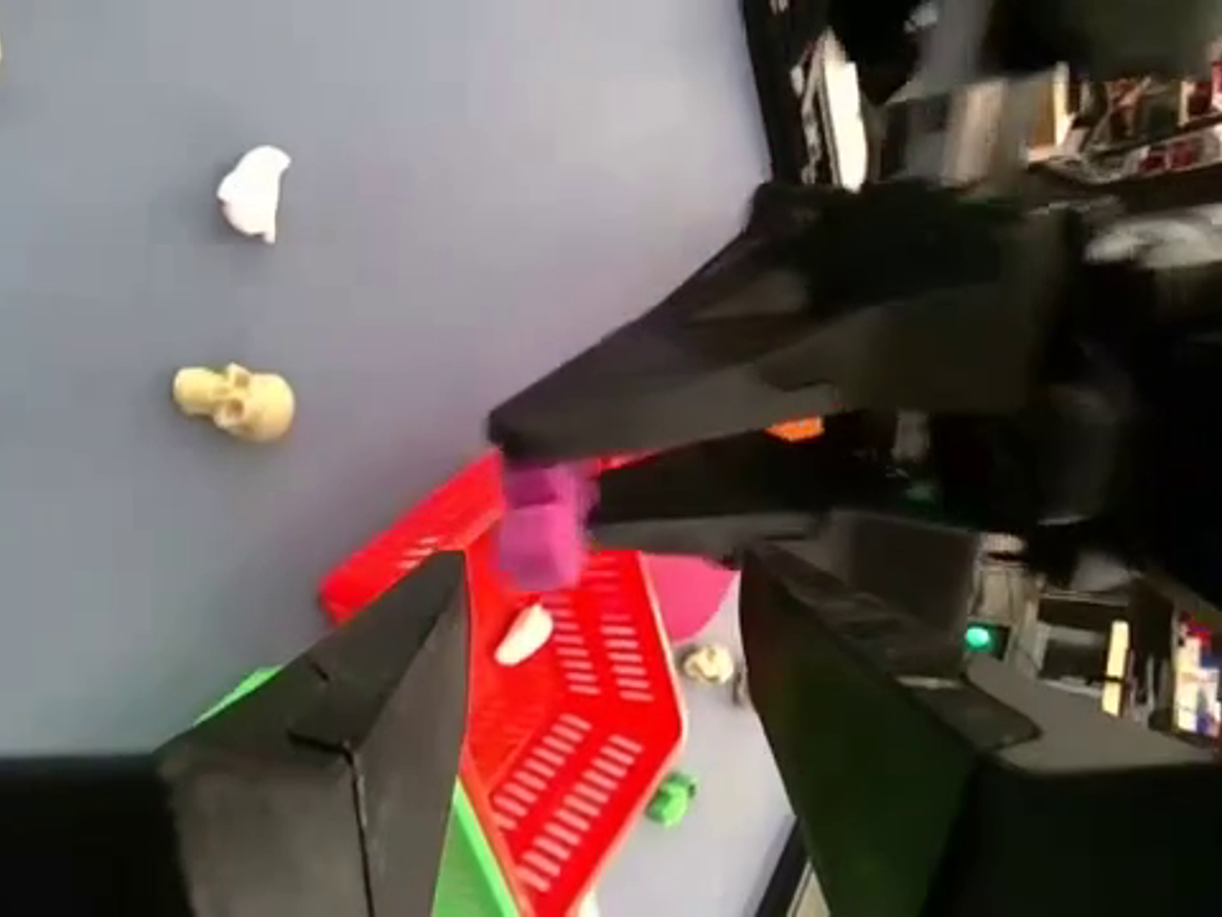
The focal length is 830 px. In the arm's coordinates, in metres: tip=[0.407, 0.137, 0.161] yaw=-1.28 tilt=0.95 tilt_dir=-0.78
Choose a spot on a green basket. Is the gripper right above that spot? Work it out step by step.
Green basket: pixel (464, 864)
Going straight down, the gripper lands at: (66, 549)
Gap right in the image ≈ 0.105 m
Gap up in the image ≈ -0.103 m
Image right, in the arm's axes = (cos(yaw), sin(yaw)) = (cos(-1.28), sin(-1.28)) = (0.287, -0.958)
Image up, in the arm's axes = (-sin(yaw), cos(yaw)) = (0.958, 0.287)
Move = gap right * image right + gap up * image up = 0.105 * (0.287, -0.958) + (-0.103) * (0.958, 0.287) = (-0.069, -0.130) m
New position = tip + move = (0.407, 0.137) + (-0.069, -0.130) = (0.338, 0.007) m
Distance to move = sqrt((-0.069)^2 + (-0.130)^2) = 0.147 m
Lined up (within 0.02 m)? 0.147 >= 0.02, so no
